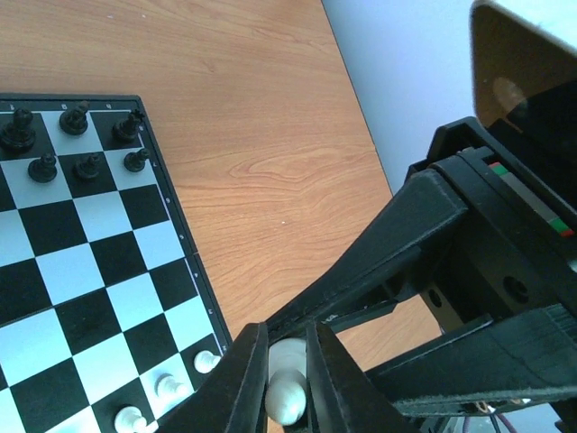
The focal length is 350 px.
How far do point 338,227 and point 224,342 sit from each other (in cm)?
23.1

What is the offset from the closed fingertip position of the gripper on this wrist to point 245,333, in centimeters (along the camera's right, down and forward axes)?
(-1.0, -0.7, -1.2)

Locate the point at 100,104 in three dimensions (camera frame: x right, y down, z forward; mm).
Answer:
(-142, -88, 269)

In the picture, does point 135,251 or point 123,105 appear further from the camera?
point 123,105

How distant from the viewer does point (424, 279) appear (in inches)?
5.41

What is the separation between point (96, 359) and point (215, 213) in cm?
15.7

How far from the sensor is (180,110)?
1.111ft

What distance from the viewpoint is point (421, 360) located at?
9.0cm

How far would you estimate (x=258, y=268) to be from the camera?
1.154 ft

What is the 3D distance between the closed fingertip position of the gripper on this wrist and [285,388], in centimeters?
1.4

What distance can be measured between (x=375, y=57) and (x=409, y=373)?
2.172 ft

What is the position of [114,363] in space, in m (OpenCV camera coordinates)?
(-0.110, 0.094, 0.227)

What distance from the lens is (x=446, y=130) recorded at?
0.403ft

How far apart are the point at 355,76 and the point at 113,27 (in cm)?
47.6

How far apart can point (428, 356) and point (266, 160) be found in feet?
1.099

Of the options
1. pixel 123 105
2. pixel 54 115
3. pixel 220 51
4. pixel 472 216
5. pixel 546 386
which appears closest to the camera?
pixel 546 386

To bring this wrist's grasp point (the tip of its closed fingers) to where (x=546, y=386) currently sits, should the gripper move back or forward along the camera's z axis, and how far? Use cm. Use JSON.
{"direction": "back", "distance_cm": 1.7}

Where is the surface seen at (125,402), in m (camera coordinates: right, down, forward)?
(-0.103, 0.119, 0.225)

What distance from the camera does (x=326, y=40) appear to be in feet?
1.911

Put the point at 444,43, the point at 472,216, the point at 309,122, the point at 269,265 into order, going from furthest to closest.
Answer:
1. the point at 444,43
2. the point at 309,122
3. the point at 269,265
4. the point at 472,216

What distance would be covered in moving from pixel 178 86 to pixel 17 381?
0.271m

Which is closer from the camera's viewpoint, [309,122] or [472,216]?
[472,216]

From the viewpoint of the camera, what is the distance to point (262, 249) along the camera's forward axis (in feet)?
1.189

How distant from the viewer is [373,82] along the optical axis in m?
0.655

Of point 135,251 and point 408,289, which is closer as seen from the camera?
point 408,289

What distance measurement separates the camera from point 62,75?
27.1 cm

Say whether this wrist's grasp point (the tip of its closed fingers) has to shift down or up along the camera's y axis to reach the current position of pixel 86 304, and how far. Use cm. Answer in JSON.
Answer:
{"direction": "down", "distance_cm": 2.1}
